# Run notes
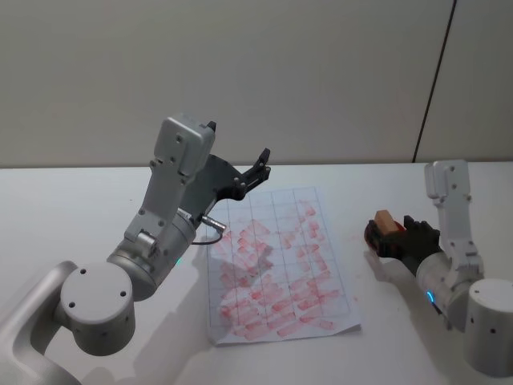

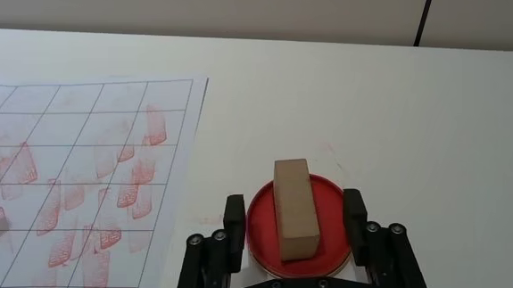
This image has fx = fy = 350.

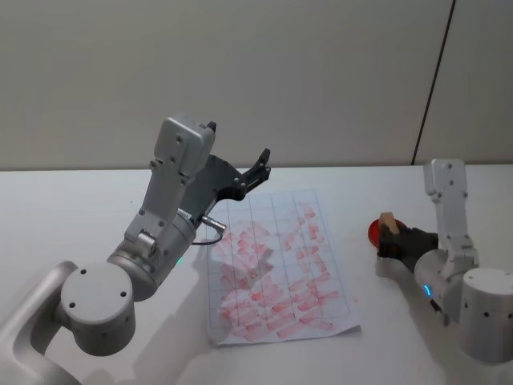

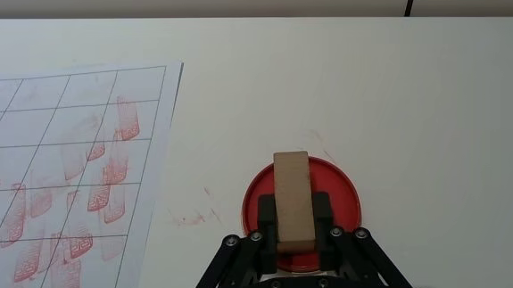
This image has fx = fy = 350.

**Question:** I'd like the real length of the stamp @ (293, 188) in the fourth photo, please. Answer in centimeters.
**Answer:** I'd guess 4.9 centimeters.

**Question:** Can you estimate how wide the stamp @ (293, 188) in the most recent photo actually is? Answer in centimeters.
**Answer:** Roughly 1.7 centimeters.

